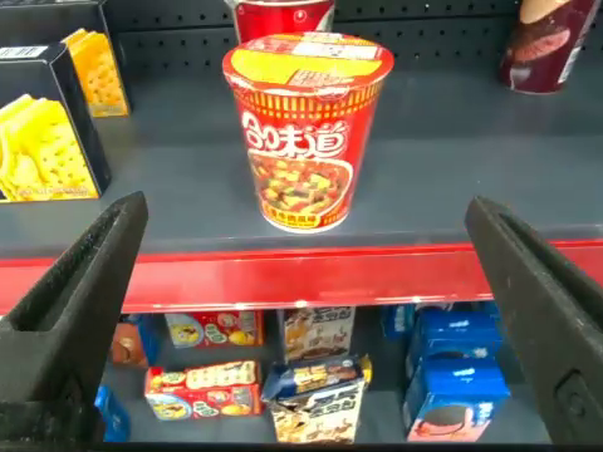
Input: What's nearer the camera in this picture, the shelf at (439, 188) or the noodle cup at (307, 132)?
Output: the noodle cup
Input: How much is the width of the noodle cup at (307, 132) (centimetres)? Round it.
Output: 7 centimetres
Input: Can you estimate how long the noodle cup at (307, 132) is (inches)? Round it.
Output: 4 inches
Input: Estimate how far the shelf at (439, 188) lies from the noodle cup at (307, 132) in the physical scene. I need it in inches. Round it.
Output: 5 inches
